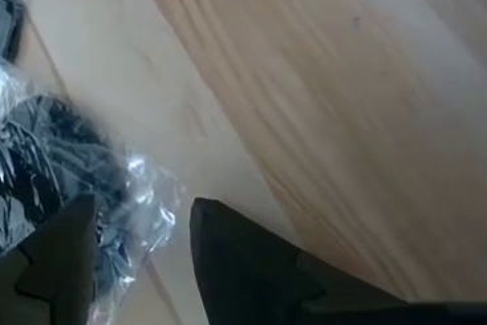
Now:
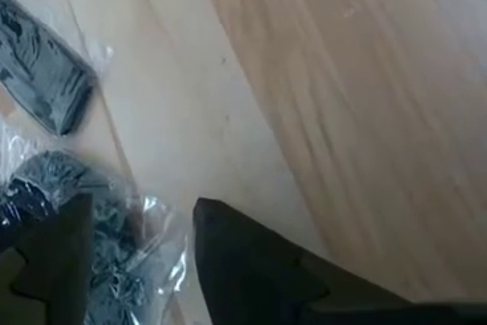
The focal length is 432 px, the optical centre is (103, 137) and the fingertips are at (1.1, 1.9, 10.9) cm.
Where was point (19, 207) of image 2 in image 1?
[11, 150]
